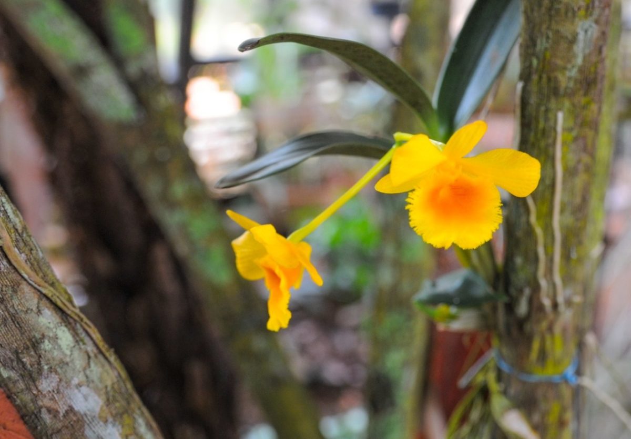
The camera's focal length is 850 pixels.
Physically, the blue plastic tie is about 3 cm in length.
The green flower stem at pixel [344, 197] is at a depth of 28 cm.
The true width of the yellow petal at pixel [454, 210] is 3 cm.
